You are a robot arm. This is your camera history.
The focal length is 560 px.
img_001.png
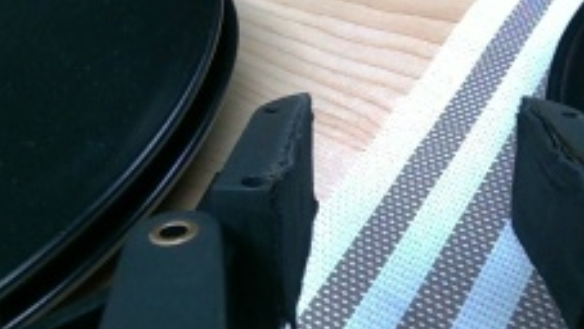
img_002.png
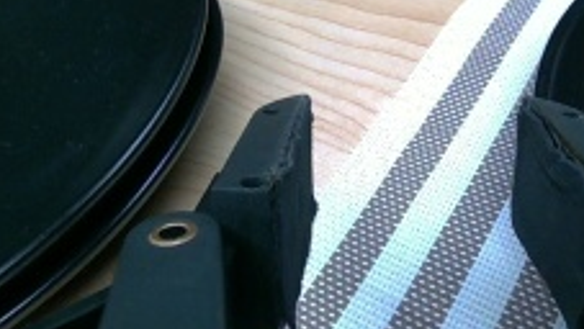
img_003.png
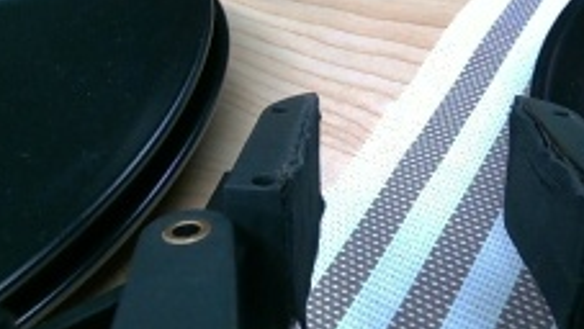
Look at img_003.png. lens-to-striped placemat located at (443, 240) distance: 15 centimetres
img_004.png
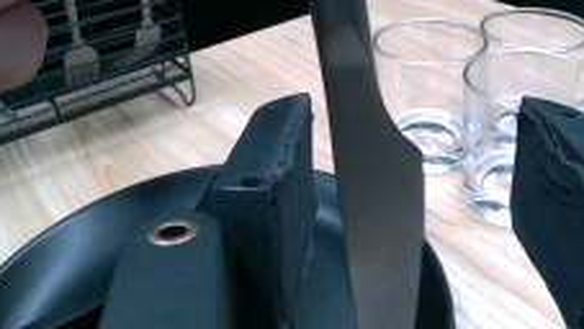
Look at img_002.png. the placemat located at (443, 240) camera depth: 14 centimetres
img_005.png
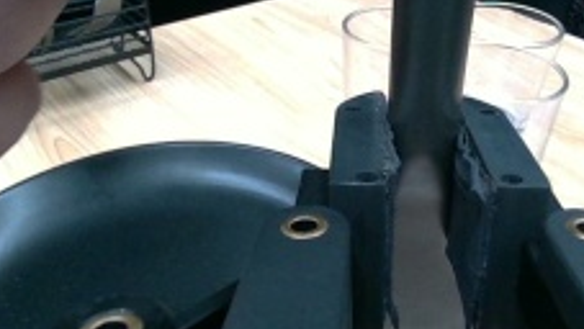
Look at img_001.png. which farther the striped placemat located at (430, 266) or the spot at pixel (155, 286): the striped placemat located at (430, 266)
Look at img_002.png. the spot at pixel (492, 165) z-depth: 16 centimetres
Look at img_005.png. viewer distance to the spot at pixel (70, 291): 26 centimetres
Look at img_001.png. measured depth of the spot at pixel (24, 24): 24 centimetres
